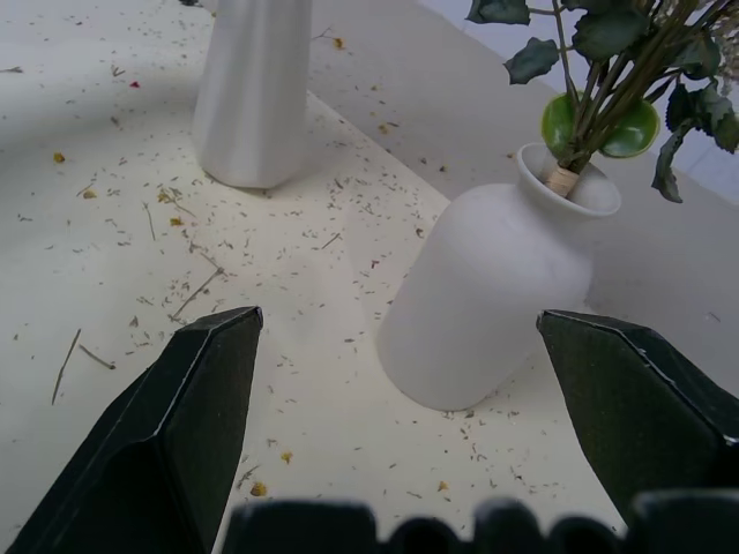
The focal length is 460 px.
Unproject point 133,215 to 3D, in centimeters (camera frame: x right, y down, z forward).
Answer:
(-13.9, -3.7, 27.3)

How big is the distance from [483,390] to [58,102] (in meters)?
0.341

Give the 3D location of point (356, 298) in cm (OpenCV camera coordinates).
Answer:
(-0.5, 1.3, 28.6)

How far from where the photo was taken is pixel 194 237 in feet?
0.911

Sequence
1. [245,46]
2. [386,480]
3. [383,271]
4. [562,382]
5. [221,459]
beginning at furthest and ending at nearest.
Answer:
[383,271] > [245,46] > [386,480] > [562,382] > [221,459]

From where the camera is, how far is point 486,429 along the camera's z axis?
25.3 cm

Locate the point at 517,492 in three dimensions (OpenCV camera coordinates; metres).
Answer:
(0.079, 0.111, 0.234)

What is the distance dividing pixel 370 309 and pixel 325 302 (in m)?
0.029

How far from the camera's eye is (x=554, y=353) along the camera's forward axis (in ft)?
0.329

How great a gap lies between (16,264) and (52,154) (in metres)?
0.093

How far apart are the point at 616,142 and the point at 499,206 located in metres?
0.049

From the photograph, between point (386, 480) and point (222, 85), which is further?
point (222, 85)

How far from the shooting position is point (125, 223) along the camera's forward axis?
268mm

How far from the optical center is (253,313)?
10.0cm

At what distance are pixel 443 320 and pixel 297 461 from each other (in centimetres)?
9.4

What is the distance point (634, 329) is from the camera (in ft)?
0.253

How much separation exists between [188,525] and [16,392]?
17.9 cm

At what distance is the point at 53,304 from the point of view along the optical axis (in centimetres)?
22.2

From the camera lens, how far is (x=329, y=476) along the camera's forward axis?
8.27 inches

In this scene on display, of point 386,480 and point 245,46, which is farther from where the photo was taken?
point 245,46

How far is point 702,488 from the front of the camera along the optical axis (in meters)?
0.061

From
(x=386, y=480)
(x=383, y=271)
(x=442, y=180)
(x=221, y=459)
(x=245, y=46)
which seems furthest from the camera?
(x=442, y=180)

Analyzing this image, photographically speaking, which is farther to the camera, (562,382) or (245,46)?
(245,46)
